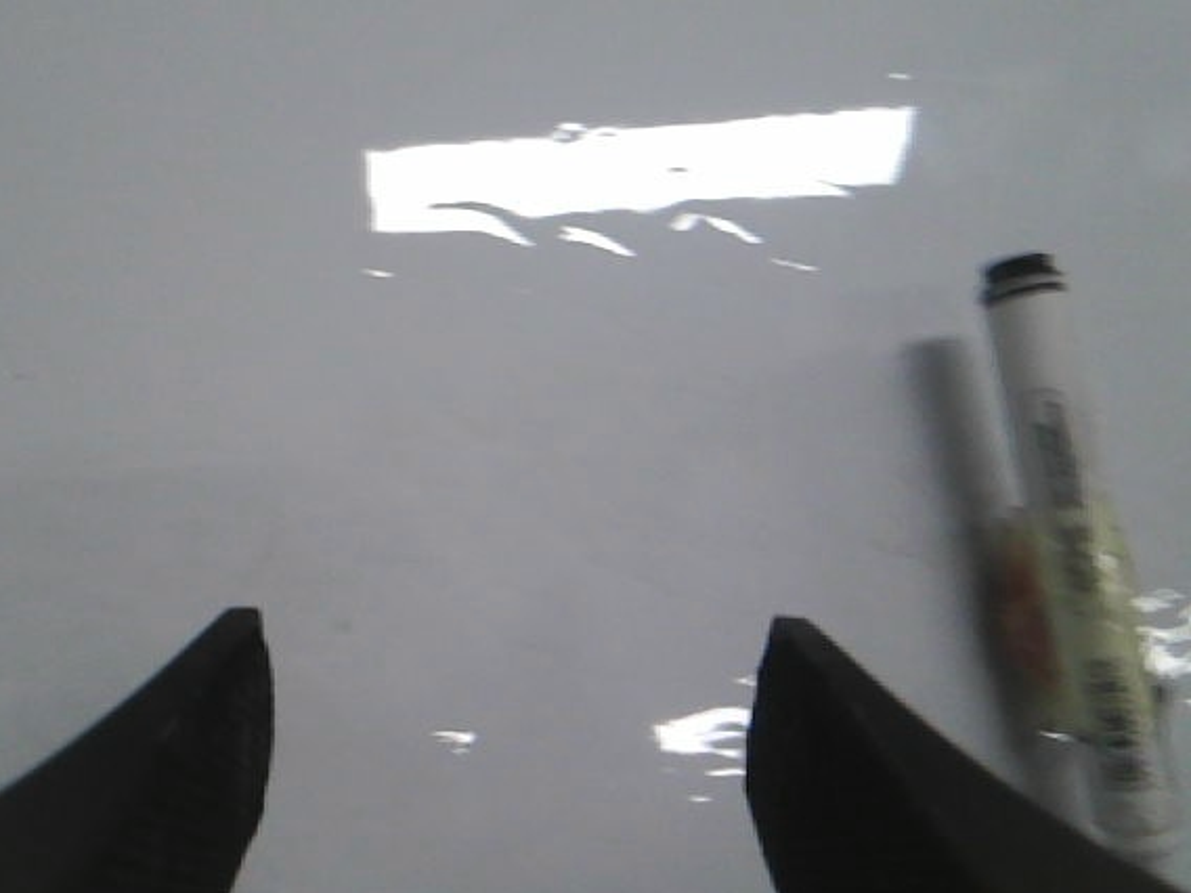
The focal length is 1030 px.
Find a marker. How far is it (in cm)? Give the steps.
Location: (1110, 701)
Opposite edges: (1039, 566), (1125, 548)
Apparent size = sqrt((1125 - 1039)**2 + (566 - 548)**2) = 88 px
Physical size ~ 1.6 cm
Depth = focal length * physical size / apparent size = 1030 * 1.6 / 88 = 18.7 cm
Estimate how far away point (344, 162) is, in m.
0.215
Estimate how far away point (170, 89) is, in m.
0.213
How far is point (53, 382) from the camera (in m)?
0.198
